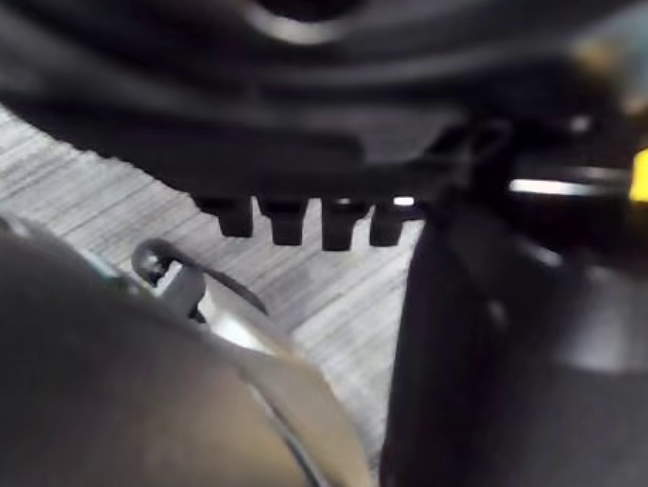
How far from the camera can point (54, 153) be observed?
1.872 ft

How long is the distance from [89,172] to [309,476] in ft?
1.997

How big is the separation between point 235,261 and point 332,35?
0.584m

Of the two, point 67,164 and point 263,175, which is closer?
point 263,175

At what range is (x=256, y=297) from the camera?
2.018ft

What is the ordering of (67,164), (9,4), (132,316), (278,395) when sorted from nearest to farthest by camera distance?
(9,4)
(132,316)
(278,395)
(67,164)

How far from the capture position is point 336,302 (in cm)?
64.0

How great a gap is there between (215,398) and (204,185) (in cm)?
3.5

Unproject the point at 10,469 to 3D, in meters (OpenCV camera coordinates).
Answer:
(-0.031, 0.022, 0.037)

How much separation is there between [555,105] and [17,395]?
65mm

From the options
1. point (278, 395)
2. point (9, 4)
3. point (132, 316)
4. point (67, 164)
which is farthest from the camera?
point (67, 164)

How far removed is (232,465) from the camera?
2.36 inches

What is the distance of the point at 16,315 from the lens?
0.047m

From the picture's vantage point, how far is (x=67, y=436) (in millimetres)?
43

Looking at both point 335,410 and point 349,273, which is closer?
point 335,410

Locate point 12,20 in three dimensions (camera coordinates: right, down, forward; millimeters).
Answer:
(-30, -22, 42)

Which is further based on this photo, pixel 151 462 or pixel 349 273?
pixel 349 273

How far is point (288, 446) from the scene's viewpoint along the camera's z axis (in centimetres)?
8.0

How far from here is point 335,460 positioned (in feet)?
0.327

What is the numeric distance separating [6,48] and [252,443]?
0.202ft

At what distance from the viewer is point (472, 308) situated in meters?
0.049

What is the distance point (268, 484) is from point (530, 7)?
0.069 meters

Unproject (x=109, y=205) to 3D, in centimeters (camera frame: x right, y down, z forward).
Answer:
(-29.8, -5.2, 58.0)
